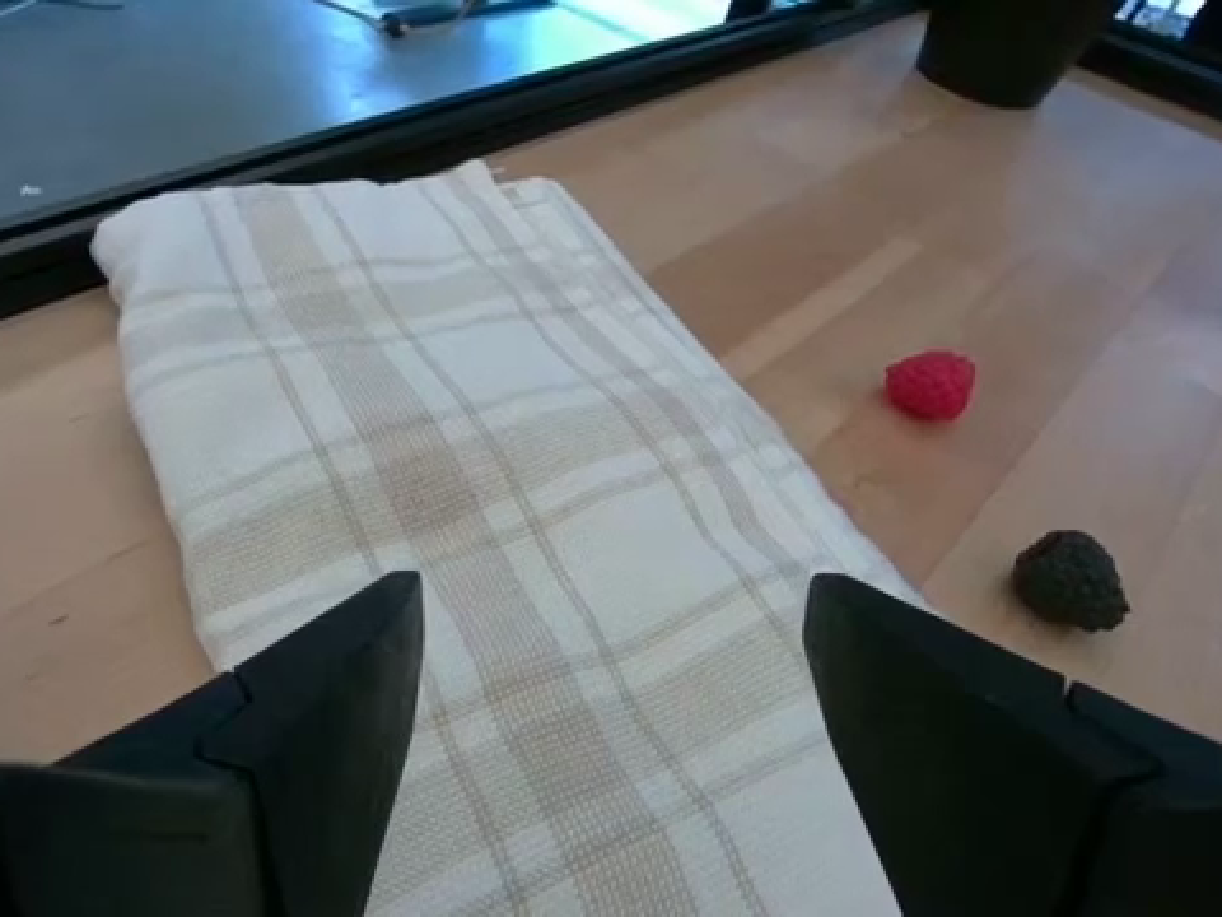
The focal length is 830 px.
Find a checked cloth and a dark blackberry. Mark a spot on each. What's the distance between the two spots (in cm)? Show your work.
Checked cloth: at (441, 485), depth ≈ 22.5 cm
Dark blackberry: at (1070, 579), depth ≈ 22.9 cm
Gap in the image plane ≈ 17.8 cm
Depth gap = 22.9 − 22.5 = 0.4 cm
Total distance = √(gap in the image plane² + depth gap²) = √(17.8² + 0.4²) = 17.8 cm
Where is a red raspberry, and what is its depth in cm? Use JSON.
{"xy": [933, 383], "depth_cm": 27.9}
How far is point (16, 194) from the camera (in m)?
1.63
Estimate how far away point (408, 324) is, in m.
0.25
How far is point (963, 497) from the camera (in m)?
0.27
